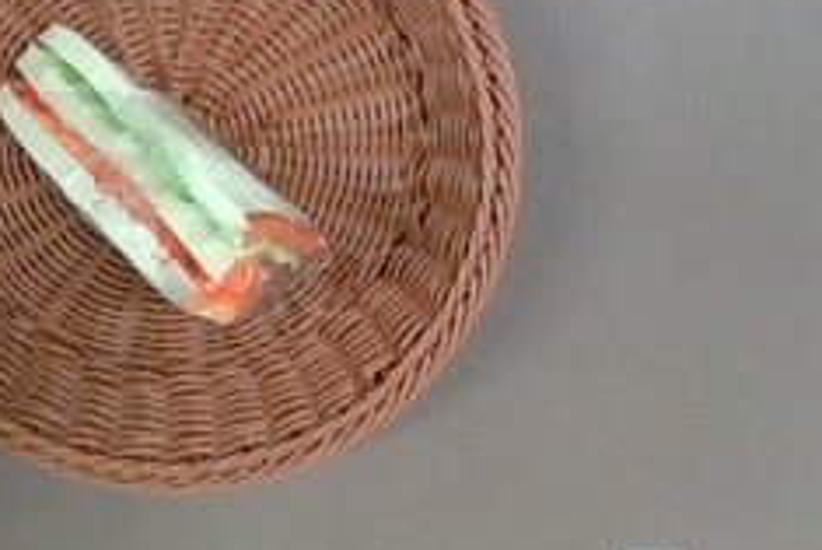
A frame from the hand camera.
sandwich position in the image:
(155, 173)
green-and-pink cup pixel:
Not in the image
